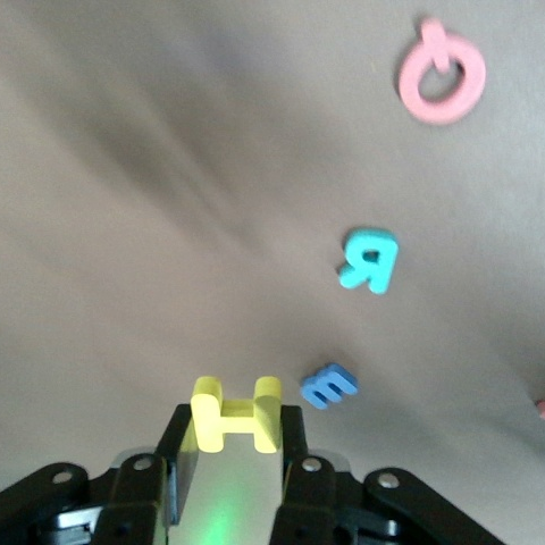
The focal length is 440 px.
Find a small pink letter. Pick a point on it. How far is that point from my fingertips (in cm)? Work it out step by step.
Where the fingertips would meet: pixel (238, 443), depth ≈ 16.4 cm
Small pink letter: pixel (437, 48), depth ≈ 17.1 cm
Ahead = object depth - fingertip depth = 17.1 - 16.4 = 0.7 cm
Right of the fingertips ≈ 7.8 cm
Down from the fingertips ≈ -15.2 cm
Straight-line distance = sqrt(ahead^2 + right^2 + down^2) = sqrt(0.7^2 + 7.8^2 + (-15.2)^2) = 17.1 cm
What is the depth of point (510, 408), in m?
0.279
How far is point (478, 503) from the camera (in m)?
0.342
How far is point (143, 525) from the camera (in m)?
0.086
